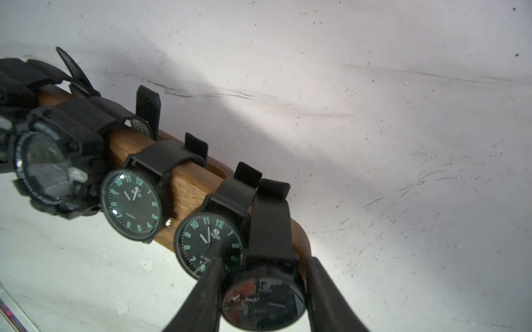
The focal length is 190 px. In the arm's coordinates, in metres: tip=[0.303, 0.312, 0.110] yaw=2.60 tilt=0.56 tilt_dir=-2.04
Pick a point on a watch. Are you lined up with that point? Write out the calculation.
Watch: pixel (263, 300)
Where the gripper would land: (263, 268)
Gap right in the image ≈ 0.001 m
Gap up in the image ≈ -0.007 m
Image right, in the arm's axes = (cos(yaw), sin(yaw)) = (cos(2.60), sin(2.60)) = (-0.857, 0.516)
Image up, in the arm's axes = (-sin(yaw), cos(yaw)) = (-0.516, -0.857)
Move = gap right · image right + gap up · image up = 0.001 · (-0.857, 0.516) + (-0.007) · (-0.516, -0.857) = (0.003, 0.007) m
Target = tip + move = (0.303, 0.312) + (0.003, 0.007) = (0.306, 0.319) m
Length of the move = √(0.003² + 0.007²) = 0.008 m
Lined up (within 0.02 m)? 0.008 < 0.02, so yes
